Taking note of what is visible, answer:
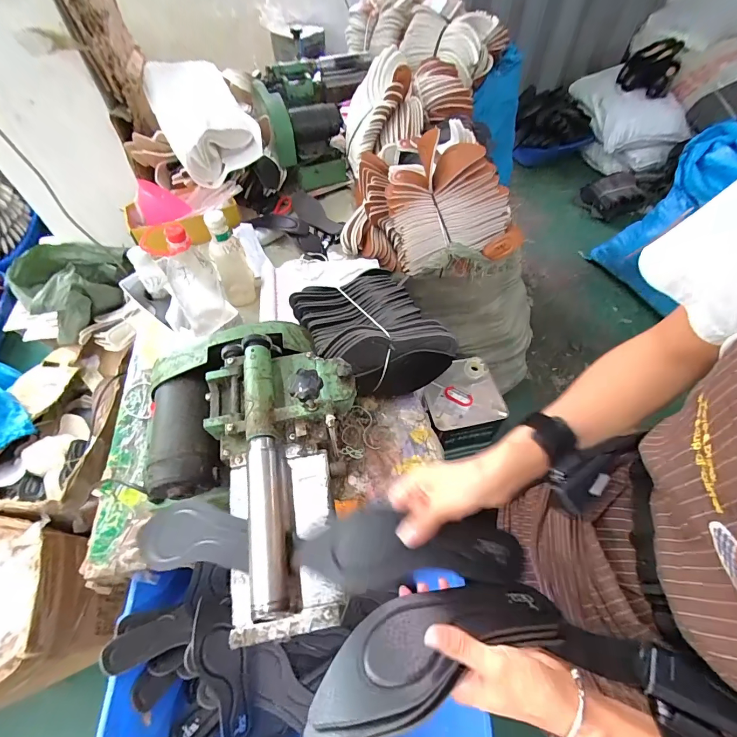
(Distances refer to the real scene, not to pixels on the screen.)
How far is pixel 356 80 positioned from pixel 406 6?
8.42 inches

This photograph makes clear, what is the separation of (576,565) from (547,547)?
0.148 feet

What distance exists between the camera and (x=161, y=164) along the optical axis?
959 millimetres

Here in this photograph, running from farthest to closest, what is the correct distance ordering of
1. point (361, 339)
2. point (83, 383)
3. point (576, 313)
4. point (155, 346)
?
point (576, 313), point (83, 383), point (155, 346), point (361, 339)

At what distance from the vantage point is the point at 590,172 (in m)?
2.23

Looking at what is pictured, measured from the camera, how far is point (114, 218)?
1.09 m

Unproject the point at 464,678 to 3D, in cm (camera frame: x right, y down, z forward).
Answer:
(7.4, 23.8, 28.8)

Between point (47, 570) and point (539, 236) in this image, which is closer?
point (47, 570)

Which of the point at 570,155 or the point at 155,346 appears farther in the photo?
the point at 570,155

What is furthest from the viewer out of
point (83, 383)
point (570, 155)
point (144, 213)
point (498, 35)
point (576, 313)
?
point (570, 155)

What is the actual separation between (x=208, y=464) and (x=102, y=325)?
0.94 metres

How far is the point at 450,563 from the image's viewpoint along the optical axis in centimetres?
37.8

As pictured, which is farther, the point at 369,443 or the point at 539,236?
the point at 539,236

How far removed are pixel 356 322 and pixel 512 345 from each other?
0.68 meters

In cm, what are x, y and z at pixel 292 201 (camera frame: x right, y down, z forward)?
(-22.7, -50.1, 112.6)

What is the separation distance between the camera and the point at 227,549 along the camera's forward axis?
16.36 inches

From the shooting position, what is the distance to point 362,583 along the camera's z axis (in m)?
0.37

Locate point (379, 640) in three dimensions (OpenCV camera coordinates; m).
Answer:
(0.009, 0.229, 0.316)

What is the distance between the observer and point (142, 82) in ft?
3.25

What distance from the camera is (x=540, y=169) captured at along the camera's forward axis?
2222 millimetres

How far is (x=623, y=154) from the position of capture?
79.92 inches

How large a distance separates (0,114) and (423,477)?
1.22m

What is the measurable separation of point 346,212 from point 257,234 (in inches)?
11.63
